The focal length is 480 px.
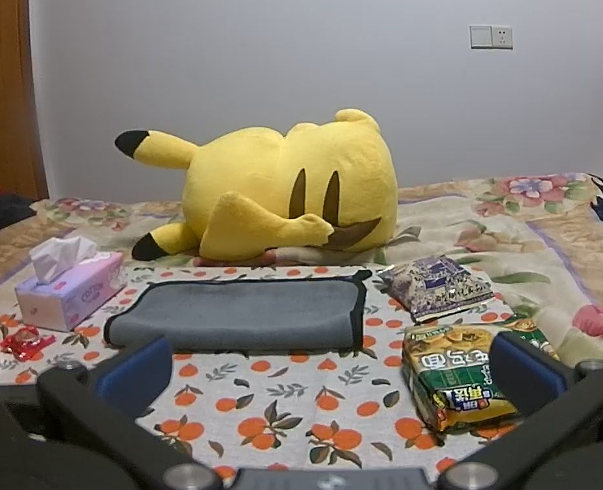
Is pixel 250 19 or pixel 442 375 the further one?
pixel 250 19

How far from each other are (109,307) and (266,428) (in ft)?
1.177

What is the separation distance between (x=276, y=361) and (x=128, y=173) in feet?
5.745

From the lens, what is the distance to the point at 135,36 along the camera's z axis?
1824mm

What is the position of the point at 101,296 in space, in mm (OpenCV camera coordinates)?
(-290, 75, 651)

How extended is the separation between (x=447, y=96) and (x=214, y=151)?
1.230m

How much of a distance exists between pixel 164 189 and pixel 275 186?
1342 millimetres

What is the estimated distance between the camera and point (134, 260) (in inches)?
35.57

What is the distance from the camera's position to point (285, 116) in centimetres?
186.8

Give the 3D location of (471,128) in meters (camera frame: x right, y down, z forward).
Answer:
(0.671, -0.461, 1.786)

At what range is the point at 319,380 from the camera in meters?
0.464

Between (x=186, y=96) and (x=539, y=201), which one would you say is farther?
(x=186, y=96)

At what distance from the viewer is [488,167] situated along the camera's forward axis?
182.9cm

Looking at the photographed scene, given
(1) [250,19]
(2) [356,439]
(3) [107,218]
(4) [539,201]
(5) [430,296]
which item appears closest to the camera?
(2) [356,439]

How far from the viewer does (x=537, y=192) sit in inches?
40.61

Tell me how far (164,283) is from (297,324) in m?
0.254

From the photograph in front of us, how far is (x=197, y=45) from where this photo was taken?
181.1 centimetres

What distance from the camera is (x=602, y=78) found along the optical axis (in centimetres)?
162.3

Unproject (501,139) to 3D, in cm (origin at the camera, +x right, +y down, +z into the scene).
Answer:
(80.0, -42.1, 178.3)

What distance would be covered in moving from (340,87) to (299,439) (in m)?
1.625

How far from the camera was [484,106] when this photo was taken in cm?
174.9

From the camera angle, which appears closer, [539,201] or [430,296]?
[430,296]

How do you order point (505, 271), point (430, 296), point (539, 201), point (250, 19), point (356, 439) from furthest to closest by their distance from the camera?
point (250, 19) > point (539, 201) > point (505, 271) > point (430, 296) > point (356, 439)
